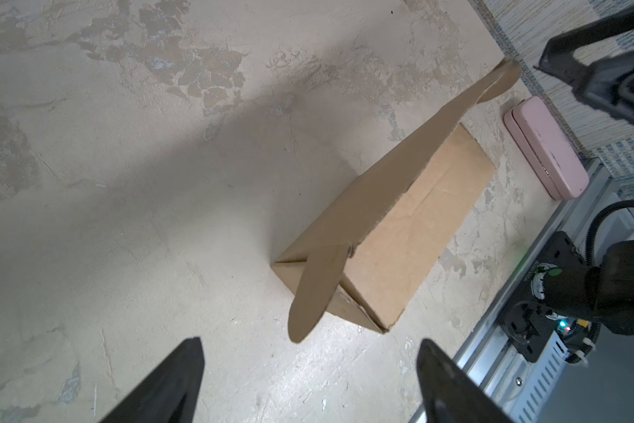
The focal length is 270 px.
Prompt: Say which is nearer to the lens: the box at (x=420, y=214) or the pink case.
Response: box

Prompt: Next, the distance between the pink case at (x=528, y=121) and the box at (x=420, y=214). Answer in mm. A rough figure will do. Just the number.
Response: 401

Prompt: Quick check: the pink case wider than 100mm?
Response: No

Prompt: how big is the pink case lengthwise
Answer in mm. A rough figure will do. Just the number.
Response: 164

